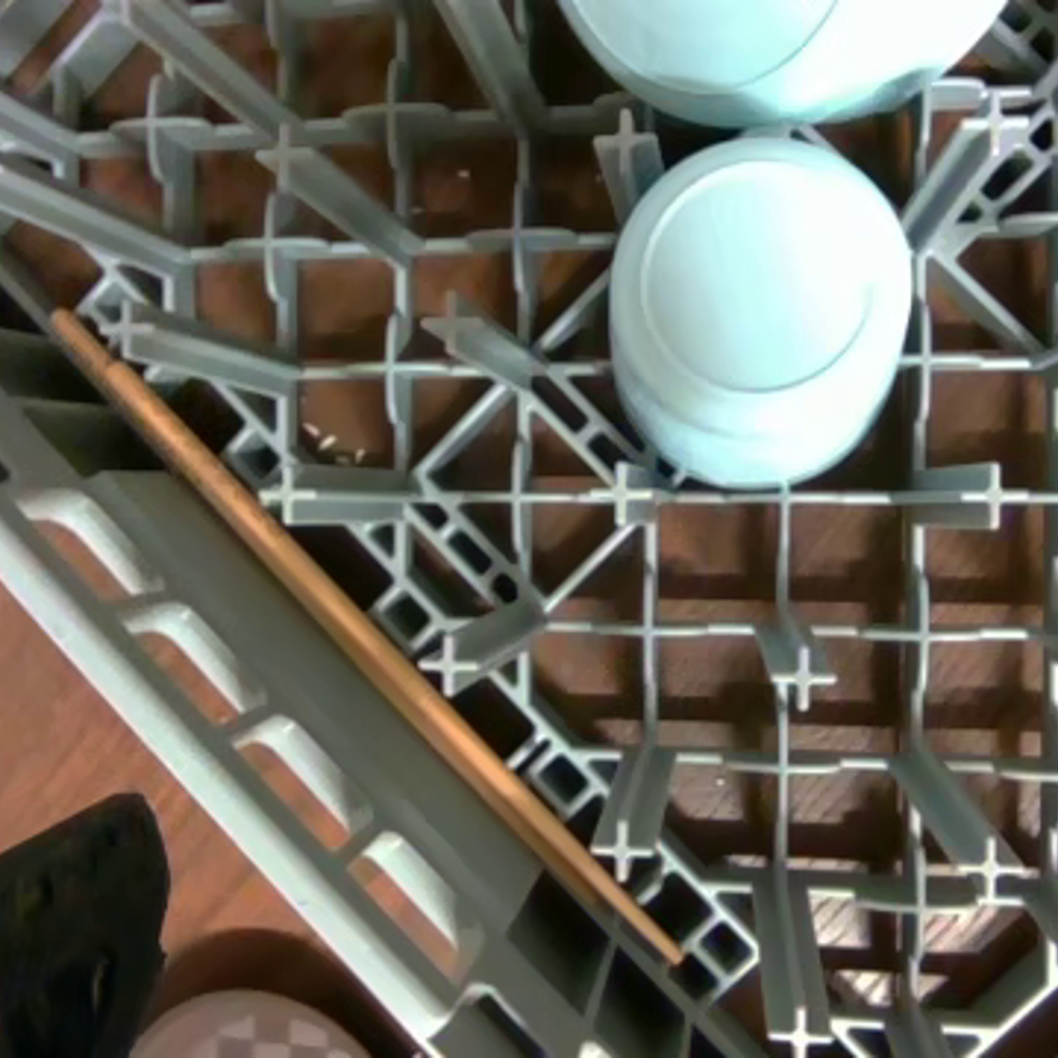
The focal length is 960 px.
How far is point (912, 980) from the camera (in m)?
0.276
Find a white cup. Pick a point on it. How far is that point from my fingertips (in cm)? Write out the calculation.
Where the fingertips would meet: at (603, 875), depth ≈ 9.5 cm
White cup: at (762, 298), depth ≈ 17.8 cm
Forward = object depth − fingertip depth = 17.8 − 9.5 = 8.3 cm
Right of the fingertips ≈ 3.0 cm
Down from the fingertips ≈ -7.7 cm
Straight-line distance = √(forward² + right² + down²) = √(8.3² + 3.0² + (-7.7)²) = 11.7 cm
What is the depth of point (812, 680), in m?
0.199
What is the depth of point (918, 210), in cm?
22.5
